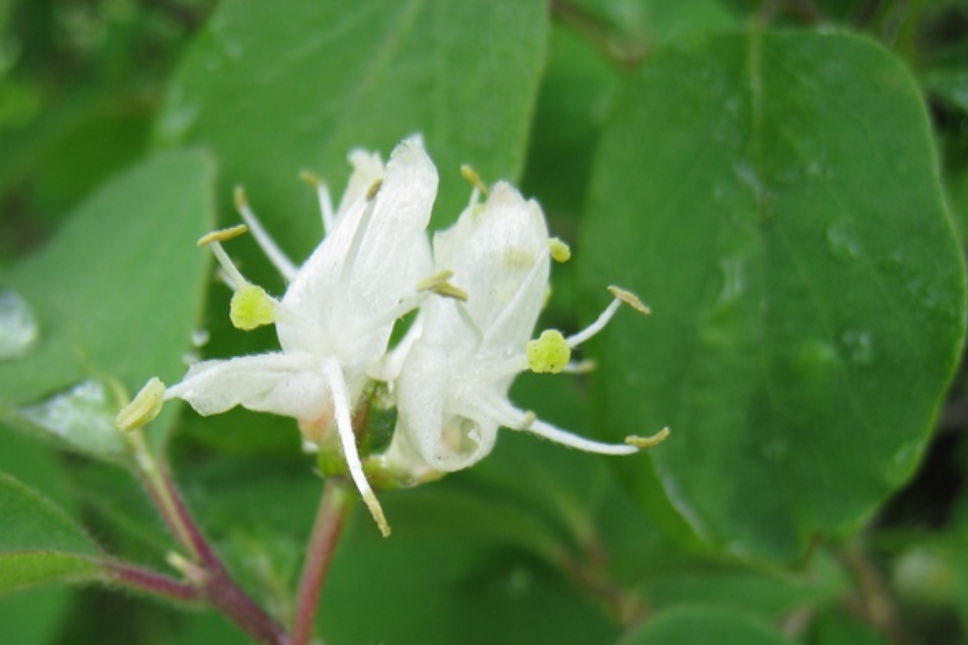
- Depth estimate for the white flower cluster, please. In cm, please. Roughly is fine.
- approximately 8 cm
- I want to know how far the hairy stem at (203,555) is from the oval green leaf at (777,282). In cm, please. Roughly is fine.
- approximately 4 cm
- Let me know whether the oval green leaf at (777,282) is farther from the camera than 19 cm. True or false?
- false
